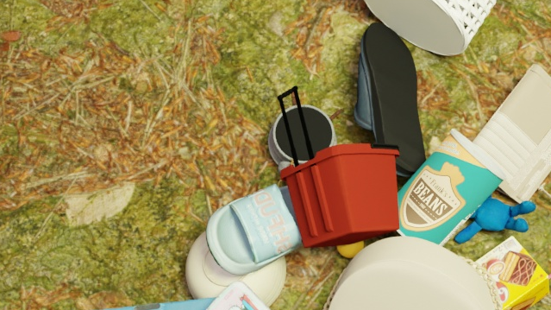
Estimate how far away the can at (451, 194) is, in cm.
107.7
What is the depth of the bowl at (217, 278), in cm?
114.7
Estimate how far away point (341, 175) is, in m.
0.993
